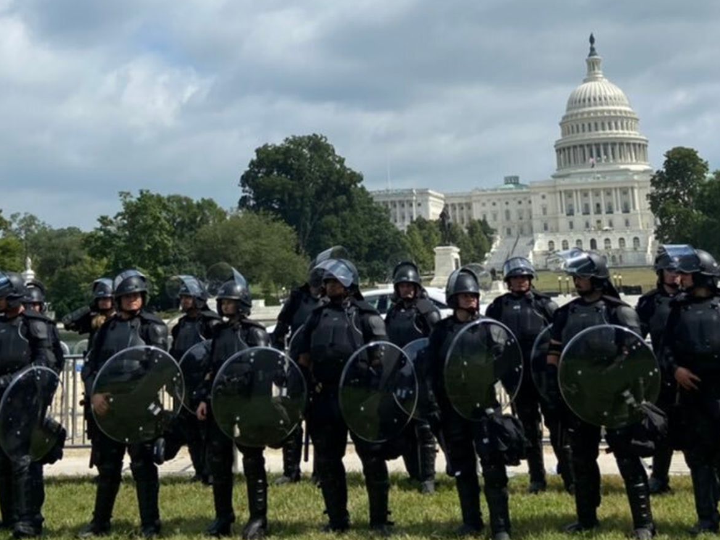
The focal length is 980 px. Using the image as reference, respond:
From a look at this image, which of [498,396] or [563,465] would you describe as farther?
[563,465]

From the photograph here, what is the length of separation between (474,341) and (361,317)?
35.7 inches

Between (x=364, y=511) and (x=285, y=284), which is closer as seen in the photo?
(x=364, y=511)

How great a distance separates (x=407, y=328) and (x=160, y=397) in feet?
10.1

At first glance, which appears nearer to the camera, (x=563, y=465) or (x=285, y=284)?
(x=563, y=465)

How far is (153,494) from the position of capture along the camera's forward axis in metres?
7.83

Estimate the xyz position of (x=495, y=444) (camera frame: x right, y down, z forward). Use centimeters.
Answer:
(100, 129, 722)

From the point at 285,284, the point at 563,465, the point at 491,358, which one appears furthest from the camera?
the point at 285,284

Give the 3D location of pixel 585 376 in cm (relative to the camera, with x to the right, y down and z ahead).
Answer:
(164, 77, 711)

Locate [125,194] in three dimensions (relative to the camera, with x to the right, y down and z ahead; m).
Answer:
(-14.29, -4.59, 59.37)

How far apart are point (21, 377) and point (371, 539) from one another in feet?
9.78

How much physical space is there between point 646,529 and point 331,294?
116 inches

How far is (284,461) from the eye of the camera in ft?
33.7

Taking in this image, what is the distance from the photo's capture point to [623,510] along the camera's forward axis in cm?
819

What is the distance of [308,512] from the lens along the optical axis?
335 inches

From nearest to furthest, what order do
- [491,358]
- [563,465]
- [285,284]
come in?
[491,358] < [563,465] < [285,284]

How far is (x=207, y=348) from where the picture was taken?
26.9ft

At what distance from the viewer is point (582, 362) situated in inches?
280

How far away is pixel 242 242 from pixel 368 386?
191ft

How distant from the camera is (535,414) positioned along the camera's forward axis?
9194 mm

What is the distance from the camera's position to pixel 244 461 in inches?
305

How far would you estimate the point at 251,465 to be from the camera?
768 cm

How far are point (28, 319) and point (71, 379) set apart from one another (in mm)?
5674
